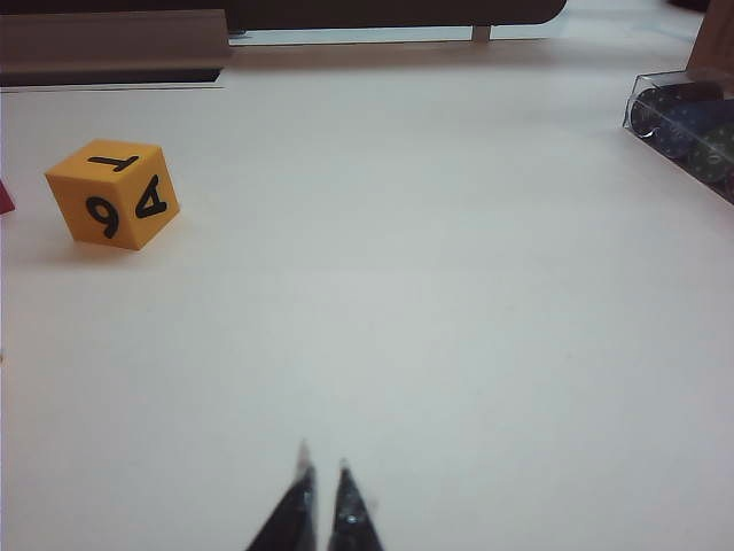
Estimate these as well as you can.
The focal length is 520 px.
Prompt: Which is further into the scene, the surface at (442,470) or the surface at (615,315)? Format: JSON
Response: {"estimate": "surface at (615,315)"}

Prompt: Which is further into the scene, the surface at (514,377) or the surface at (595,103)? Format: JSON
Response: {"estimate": "surface at (595,103)"}

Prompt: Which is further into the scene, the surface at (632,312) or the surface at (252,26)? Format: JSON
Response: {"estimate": "surface at (252,26)"}

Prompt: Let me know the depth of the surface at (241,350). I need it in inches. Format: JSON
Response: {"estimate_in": 11}

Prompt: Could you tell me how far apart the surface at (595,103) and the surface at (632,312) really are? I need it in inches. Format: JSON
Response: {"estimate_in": 12}

